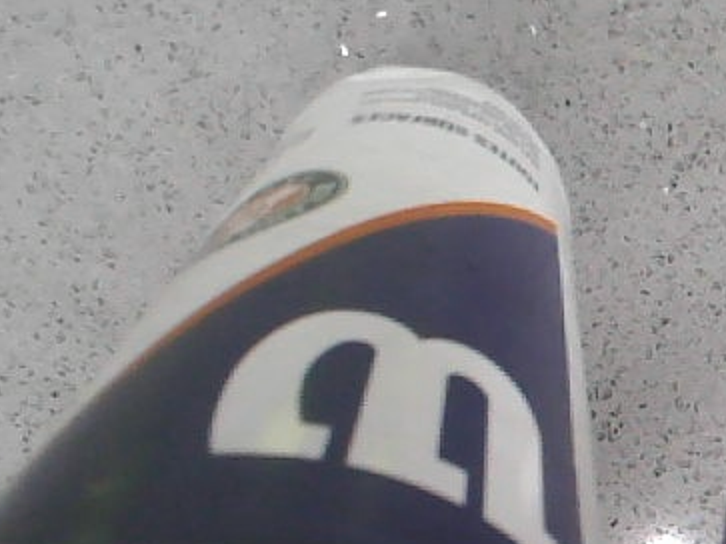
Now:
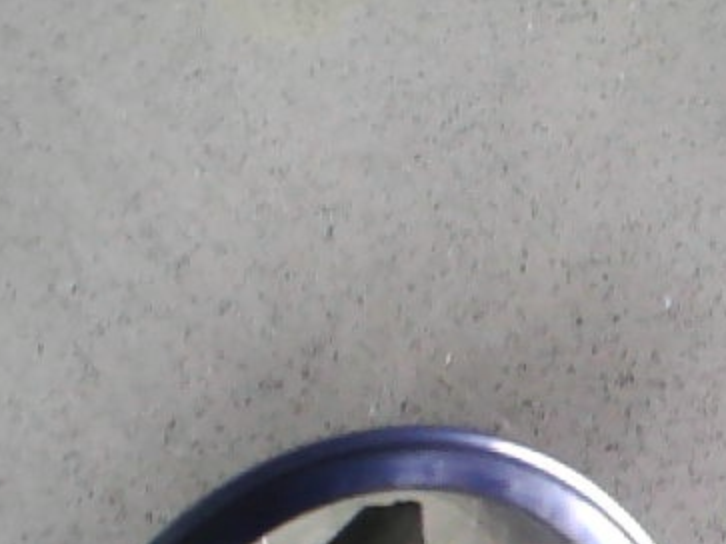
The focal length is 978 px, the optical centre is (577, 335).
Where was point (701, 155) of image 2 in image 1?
out of view
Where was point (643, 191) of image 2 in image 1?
out of view
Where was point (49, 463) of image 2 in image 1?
out of view
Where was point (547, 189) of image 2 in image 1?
out of view
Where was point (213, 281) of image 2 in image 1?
out of view
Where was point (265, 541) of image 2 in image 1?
out of view
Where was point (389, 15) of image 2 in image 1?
out of view
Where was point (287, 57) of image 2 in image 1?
out of view
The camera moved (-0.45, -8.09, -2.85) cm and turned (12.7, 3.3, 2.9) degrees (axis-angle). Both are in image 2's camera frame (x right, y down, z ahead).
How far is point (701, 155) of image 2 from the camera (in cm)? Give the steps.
In image 1: out of view, so can't triangulate
Depth ~ 40.2 cm
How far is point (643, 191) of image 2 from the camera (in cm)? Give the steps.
In image 1: out of view, so can't triangulate
Depth ~ 39.1 cm
